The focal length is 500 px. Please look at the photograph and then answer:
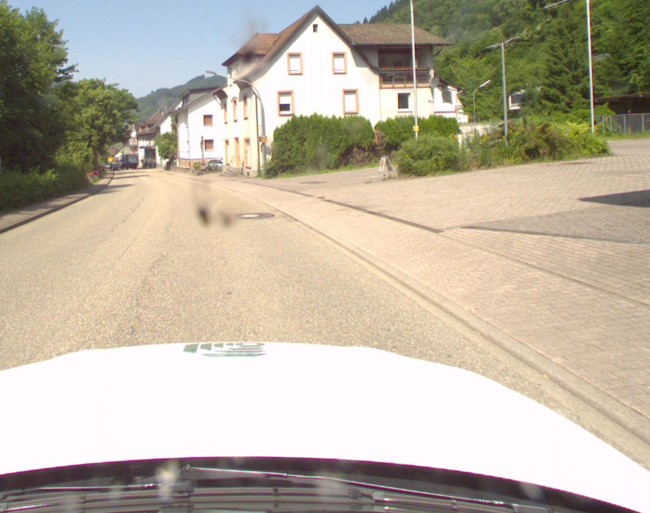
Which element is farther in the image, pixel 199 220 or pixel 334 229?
pixel 199 220

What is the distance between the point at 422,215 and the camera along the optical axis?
10871mm

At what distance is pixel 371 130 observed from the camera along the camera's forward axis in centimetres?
3207

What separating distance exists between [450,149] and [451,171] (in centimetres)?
82

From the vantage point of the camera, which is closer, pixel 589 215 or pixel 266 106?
pixel 589 215

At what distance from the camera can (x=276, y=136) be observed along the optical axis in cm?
2999

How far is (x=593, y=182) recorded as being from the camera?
42.7 feet

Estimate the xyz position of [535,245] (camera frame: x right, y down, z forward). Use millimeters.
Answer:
(2655, -219, 7379)

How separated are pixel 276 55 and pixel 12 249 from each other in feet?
93.7

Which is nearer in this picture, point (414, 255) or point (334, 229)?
point (414, 255)

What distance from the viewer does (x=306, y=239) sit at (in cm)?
925

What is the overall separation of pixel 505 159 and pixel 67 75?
24422 millimetres

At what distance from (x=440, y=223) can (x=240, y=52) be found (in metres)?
30.6

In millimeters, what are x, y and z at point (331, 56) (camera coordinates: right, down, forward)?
(525, -14164, 35081)

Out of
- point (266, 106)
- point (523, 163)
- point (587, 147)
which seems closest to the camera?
point (523, 163)

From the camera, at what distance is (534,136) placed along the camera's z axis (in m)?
21.6

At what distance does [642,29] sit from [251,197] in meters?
78.0

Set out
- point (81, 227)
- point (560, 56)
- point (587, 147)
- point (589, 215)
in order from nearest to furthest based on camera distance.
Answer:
point (589, 215) < point (81, 227) < point (587, 147) < point (560, 56)

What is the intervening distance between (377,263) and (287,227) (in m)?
3.79

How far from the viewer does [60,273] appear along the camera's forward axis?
256 inches

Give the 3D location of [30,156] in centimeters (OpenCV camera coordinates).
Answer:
(-1537, -487, 2338)

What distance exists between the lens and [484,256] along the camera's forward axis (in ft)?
23.3

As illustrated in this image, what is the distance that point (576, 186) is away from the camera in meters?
12.7
